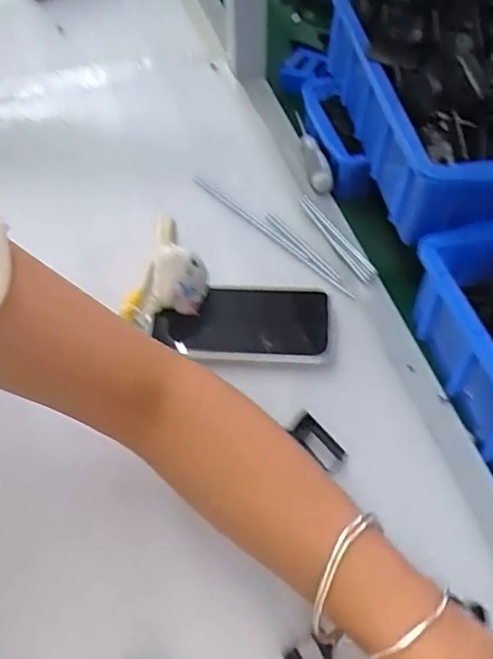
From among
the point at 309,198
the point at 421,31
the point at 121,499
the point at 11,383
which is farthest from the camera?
the point at 309,198

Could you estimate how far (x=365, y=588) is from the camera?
0.268m

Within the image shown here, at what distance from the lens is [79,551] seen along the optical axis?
34.8cm

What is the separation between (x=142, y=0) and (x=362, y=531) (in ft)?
2.547

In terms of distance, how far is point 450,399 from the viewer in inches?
17.30

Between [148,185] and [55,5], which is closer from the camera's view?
[148,185]

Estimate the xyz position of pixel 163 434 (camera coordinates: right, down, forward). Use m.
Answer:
(-0.047, 0.059, 0.320)

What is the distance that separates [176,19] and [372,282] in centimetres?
47.9

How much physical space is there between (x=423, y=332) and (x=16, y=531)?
33.2cm

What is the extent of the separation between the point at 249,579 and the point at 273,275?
0.250 m

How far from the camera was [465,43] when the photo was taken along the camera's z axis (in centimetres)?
44.1

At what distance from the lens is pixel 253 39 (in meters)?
0.669

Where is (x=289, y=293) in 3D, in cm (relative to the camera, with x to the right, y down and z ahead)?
(3.6, -3.1, 47.8)

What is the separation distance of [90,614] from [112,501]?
0.066m

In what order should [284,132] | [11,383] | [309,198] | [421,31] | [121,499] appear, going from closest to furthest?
[11,383]
[121,499]
[421,31]
[309,198]
[284,132]

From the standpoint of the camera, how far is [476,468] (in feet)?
1.321

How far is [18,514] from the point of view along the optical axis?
0.345 meters

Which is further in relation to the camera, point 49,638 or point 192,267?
point 192,267

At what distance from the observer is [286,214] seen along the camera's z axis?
54.9cm

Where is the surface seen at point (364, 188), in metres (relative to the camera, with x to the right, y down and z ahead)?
(0.111, -0.133, 0.531)

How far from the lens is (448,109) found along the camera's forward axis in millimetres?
433

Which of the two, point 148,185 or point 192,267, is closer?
point 192,267
